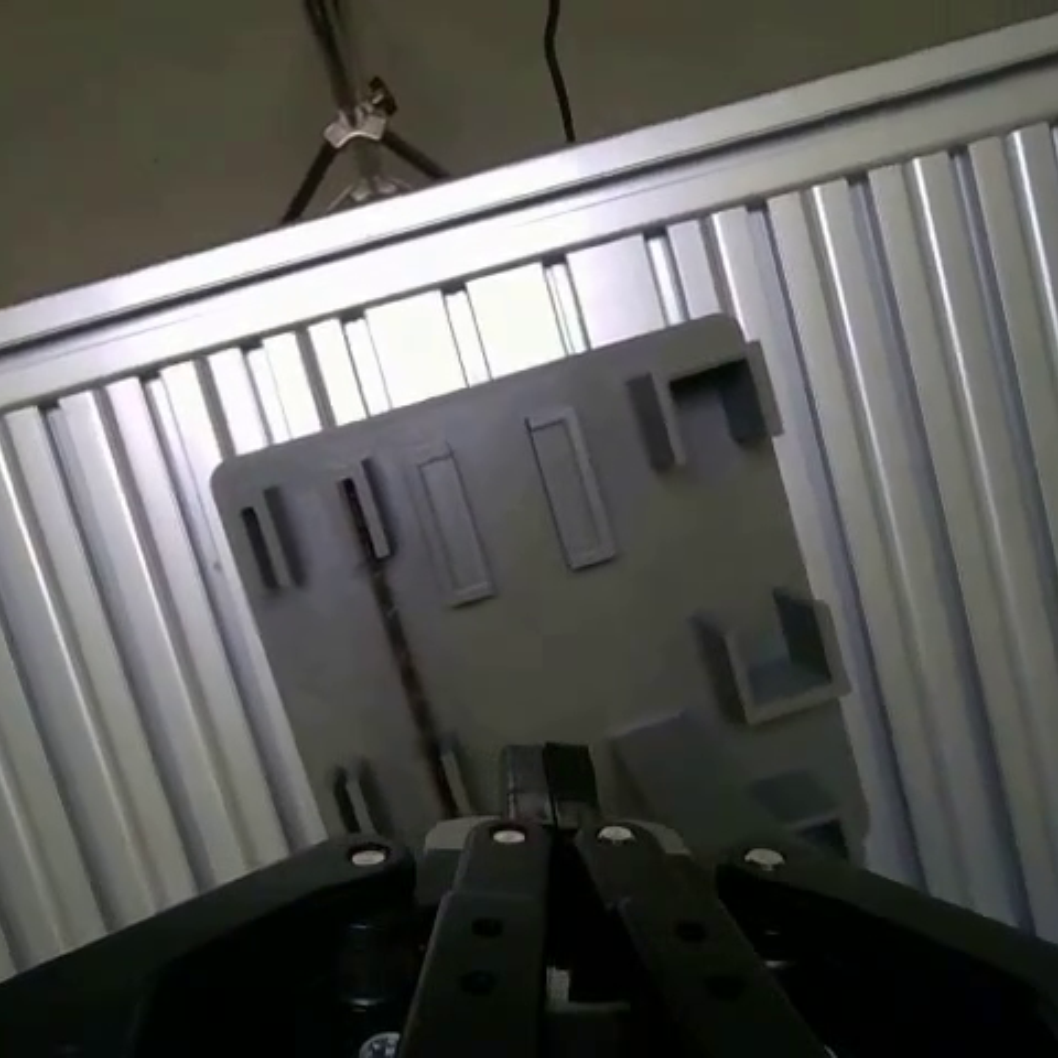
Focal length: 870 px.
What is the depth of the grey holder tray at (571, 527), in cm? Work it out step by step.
True span ≈ 20.3 cm
Edge pixels: (293, 722), (803, 575)
Span in the image = √((803 − 293)² + (722 − 575)²) = 531 px
Distance from the camera = focal length × true span / span in the image = 870 × 20.3 / 531 = 33.3 cm
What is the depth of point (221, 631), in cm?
33.5
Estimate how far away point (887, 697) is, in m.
0.345
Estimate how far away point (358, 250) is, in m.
0.323
